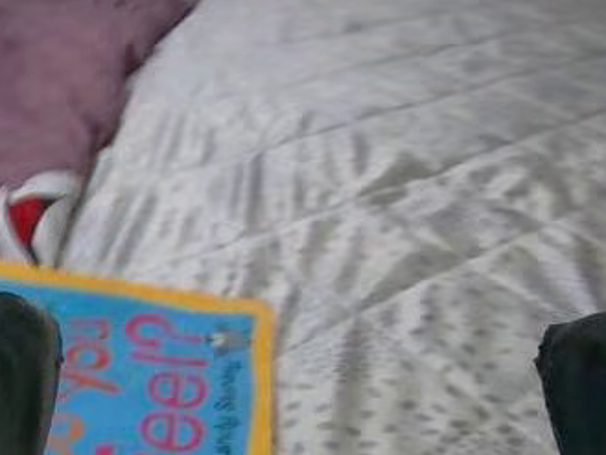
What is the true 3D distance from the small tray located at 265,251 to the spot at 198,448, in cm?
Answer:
I can't answer that: there isn't a small tray in the photo.
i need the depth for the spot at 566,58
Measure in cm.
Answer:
Roughly 86.9 cm
